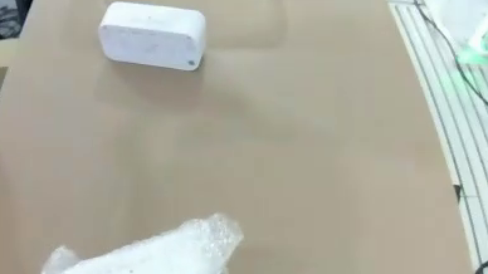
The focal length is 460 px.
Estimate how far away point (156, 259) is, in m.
0.392
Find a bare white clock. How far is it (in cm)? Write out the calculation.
Pixel: (152, 35)
Opposite edges: (98, 28), (204, 42)
Span in pixels = sqrt((204 - 98)^2 + (42 - 28)^2) = 107 px
Actual span: about 14.0 cm
Distance = focal length * actual span / span in pixels = 460 * 14.0 / 107 = 60.2 cm
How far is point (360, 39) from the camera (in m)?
0.628
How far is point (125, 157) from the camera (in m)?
0.541
